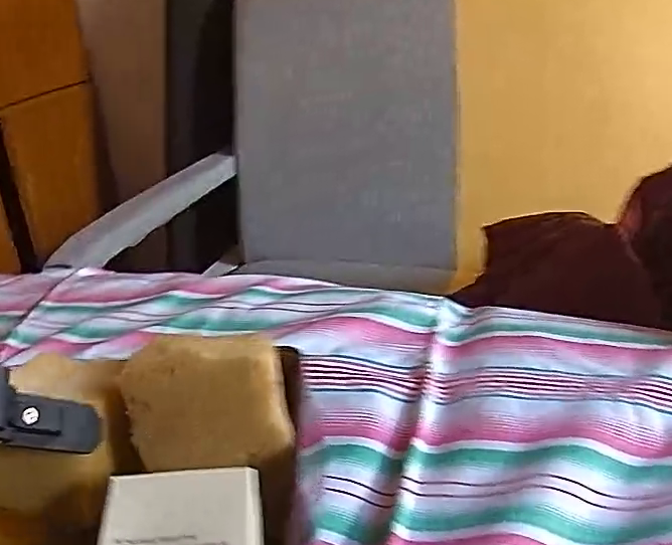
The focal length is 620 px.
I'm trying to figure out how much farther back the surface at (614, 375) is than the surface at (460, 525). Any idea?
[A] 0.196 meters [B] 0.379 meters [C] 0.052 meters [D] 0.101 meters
[D] 0.101 meters
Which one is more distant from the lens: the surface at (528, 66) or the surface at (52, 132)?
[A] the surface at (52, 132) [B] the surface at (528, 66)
[A] the surface at (52, 132)
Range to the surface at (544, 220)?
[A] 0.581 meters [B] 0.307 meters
[A] 0.581 meters
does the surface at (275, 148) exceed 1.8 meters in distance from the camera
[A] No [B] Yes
[A] No
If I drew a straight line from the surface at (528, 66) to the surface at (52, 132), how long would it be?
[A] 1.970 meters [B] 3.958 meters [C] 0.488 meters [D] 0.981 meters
[D] 0.981 meters
